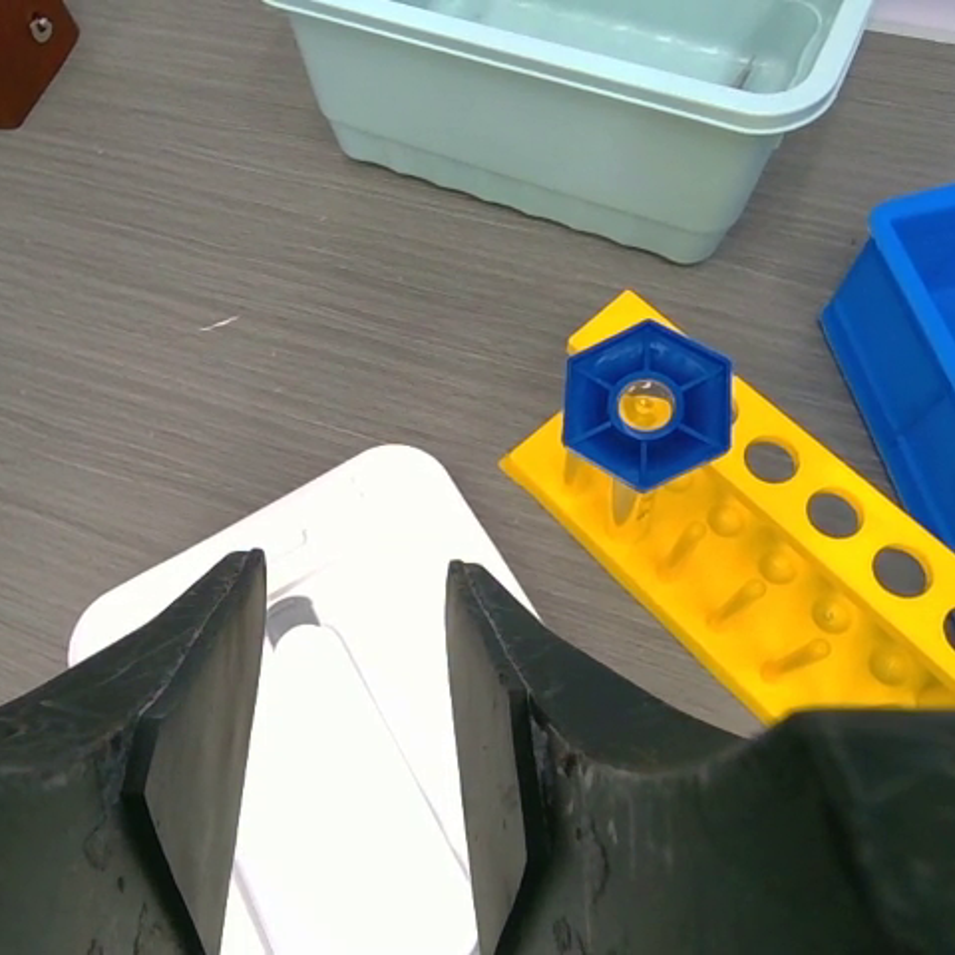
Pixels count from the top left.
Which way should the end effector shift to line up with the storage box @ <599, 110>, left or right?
Right.
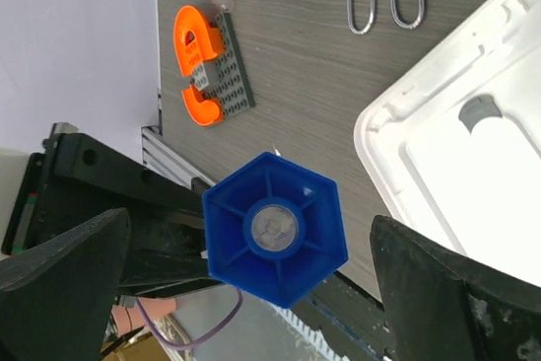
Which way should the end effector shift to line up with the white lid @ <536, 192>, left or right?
Right.
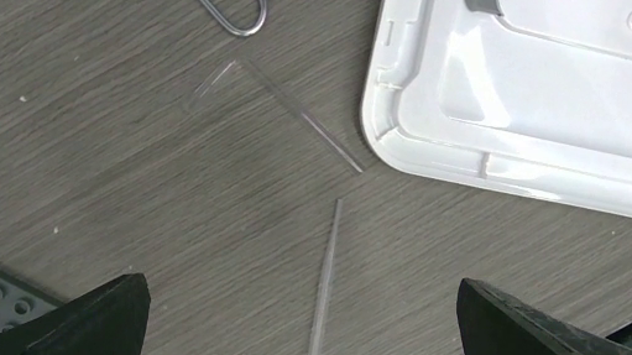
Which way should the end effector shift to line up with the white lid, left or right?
Right.
